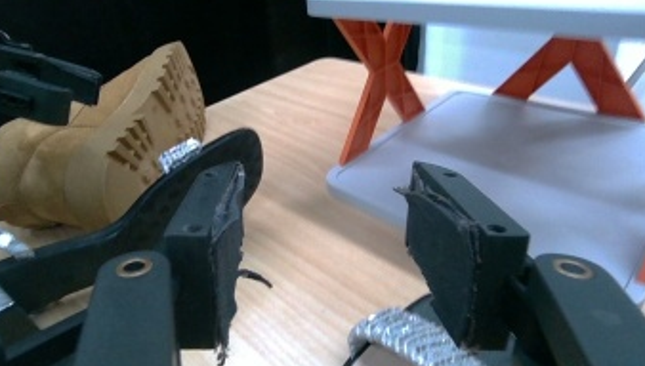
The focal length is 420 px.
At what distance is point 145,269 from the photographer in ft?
0.216

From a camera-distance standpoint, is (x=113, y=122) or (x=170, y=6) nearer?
(x=113, y=122)

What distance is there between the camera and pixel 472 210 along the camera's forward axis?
0.082 m

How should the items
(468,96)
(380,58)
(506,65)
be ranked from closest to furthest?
(380,58) < (468,96) < (506,65)

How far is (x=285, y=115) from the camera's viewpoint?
53.6cm

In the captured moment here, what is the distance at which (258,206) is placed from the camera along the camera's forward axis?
37.7cm

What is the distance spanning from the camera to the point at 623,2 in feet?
0.615

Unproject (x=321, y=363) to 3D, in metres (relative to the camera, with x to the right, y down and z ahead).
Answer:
(-0.001, 0.105, 0.246)

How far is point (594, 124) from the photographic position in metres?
0.423

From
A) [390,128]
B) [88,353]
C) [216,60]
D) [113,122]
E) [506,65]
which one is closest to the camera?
[88,353]

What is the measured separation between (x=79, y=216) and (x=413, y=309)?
0.859ft

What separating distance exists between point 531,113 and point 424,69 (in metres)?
1.529

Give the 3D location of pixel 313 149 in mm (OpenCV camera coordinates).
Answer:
(-10, -37, 456)

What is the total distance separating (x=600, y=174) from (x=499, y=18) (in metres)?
0.214

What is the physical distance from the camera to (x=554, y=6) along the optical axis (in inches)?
7.72

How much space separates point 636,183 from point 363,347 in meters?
0.263

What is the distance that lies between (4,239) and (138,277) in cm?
25.3

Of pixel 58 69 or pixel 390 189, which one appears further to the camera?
pixel 390 189

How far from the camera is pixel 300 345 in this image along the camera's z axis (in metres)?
0.256

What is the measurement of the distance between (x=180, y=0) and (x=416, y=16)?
115.8 cm

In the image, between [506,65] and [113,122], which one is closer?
[113,122]

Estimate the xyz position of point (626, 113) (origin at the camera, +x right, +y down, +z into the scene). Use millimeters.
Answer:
(294, -68, 422)

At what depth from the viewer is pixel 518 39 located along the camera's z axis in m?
1.568
